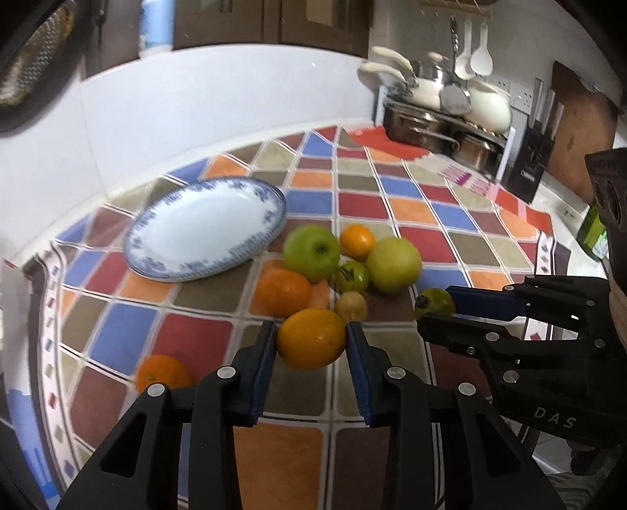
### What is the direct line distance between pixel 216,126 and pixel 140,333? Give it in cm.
About 36.2 centimeters.

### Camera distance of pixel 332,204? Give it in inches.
About 12.8 inches.

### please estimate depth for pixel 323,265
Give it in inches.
About 7.8 inches.

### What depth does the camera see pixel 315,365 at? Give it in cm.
About 11.2 centimeters.

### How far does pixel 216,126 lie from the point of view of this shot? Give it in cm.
About 35.5 centimeters.

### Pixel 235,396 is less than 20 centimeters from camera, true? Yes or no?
Yes.

